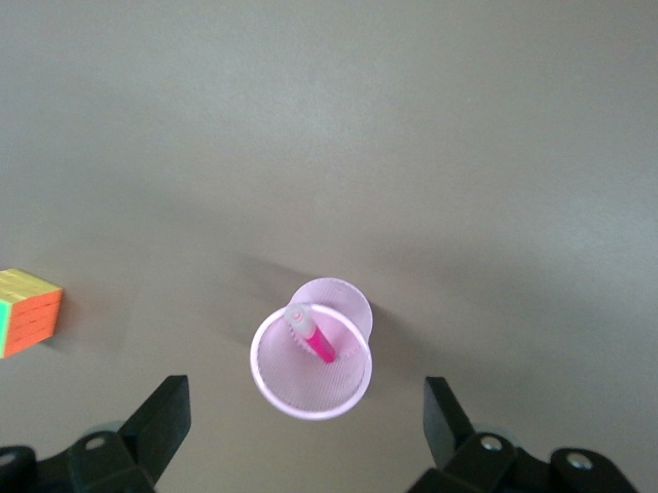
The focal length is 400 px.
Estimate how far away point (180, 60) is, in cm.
36.3
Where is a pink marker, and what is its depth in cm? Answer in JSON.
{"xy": [298, 313], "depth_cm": 27.5}
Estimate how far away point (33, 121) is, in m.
0.393
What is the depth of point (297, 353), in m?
0.371
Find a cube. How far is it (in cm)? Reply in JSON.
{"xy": [31, 300], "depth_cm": 38.8}
